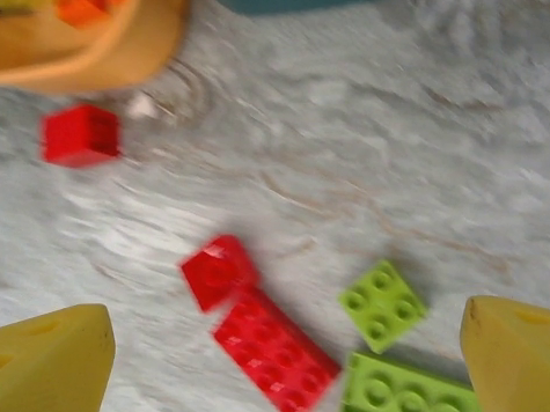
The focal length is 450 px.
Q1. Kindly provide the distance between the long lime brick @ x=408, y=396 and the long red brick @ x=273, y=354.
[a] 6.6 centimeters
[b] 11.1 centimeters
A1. a

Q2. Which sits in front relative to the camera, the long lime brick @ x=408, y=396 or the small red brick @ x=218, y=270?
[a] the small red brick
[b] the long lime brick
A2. b

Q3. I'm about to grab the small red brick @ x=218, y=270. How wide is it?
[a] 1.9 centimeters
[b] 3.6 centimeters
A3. b

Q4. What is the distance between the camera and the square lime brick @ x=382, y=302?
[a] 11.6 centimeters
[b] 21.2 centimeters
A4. b

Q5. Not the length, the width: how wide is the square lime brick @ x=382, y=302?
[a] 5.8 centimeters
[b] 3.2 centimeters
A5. b

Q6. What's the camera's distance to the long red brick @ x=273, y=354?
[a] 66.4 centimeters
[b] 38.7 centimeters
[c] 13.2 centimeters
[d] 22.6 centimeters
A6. d

